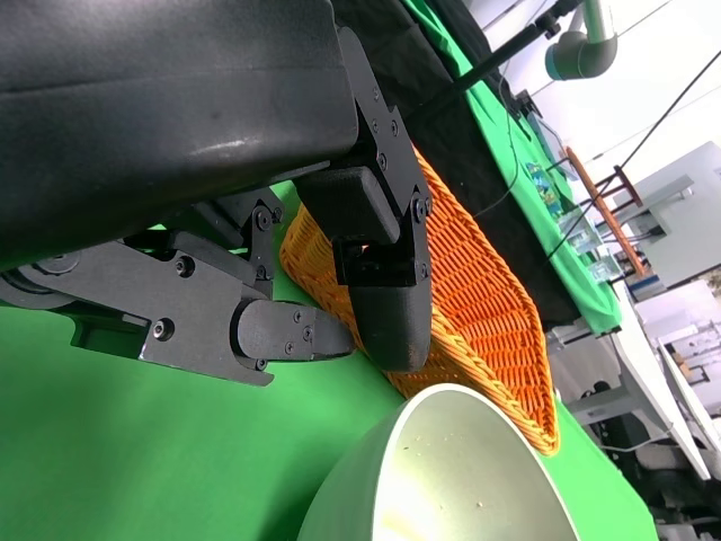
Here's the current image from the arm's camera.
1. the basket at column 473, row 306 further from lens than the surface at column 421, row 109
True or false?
False.
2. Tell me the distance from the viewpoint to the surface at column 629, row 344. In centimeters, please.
124.3 cm.
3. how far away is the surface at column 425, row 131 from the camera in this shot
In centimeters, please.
85.4 cm.
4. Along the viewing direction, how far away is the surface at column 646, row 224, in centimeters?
141.8 cm.
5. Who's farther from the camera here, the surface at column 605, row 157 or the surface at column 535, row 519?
The surface at column 605, row 157.
